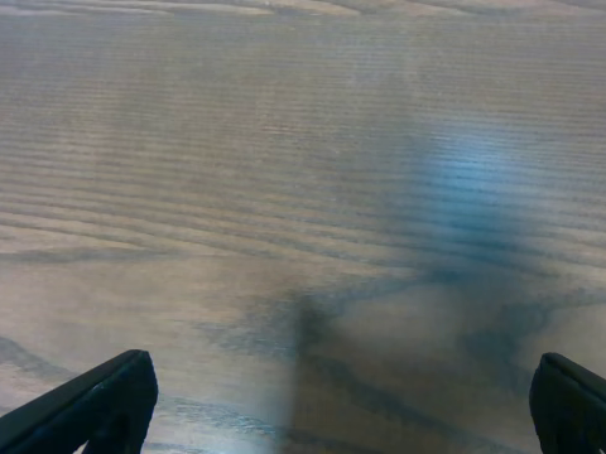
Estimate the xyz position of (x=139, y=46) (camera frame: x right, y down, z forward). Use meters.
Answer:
(-0.113, -0.126, 0.294)

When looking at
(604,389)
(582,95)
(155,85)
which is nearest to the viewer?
(604,389)

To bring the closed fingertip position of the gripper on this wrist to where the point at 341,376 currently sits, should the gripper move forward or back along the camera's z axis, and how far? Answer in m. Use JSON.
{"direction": "forward", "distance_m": 0.083}

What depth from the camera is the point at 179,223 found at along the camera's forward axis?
0.225 metres

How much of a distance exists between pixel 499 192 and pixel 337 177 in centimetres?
8.5

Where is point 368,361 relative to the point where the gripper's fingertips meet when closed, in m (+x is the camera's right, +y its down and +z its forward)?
(0.021, 0.025, 0.084)

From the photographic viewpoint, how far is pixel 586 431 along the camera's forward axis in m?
0.070

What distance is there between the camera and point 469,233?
0.196 meters

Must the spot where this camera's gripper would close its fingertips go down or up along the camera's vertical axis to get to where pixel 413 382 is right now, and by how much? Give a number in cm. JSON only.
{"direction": "down", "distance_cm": 3.3}

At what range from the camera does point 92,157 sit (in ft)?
0.838

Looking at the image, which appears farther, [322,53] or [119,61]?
[119,61]

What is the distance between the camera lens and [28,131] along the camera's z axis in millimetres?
273

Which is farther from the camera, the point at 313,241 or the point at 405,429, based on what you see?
the point at 313,241

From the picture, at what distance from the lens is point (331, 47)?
10.45 inches

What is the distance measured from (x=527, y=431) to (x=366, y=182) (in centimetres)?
13.5

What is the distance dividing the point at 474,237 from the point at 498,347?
0.053m

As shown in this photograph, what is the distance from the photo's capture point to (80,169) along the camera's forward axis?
0.830 ft

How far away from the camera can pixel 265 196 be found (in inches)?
8.82

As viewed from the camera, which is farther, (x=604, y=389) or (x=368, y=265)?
(x=368, y=265)

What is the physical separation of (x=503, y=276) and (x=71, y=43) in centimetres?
32.6

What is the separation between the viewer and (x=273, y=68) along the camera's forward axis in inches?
10.44

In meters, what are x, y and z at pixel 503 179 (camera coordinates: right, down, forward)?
(0.104, -0.025, 0.205)

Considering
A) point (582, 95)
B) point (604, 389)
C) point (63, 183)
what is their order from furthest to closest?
point (63, 183) > point (582, 95) > point (604, 389)

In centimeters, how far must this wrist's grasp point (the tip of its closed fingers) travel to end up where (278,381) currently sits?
9.5

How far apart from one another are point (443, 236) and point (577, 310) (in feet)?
0.221

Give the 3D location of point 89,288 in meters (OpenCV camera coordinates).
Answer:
(-0.108, 0.031, 0.217)

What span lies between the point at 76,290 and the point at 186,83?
0.463 ft
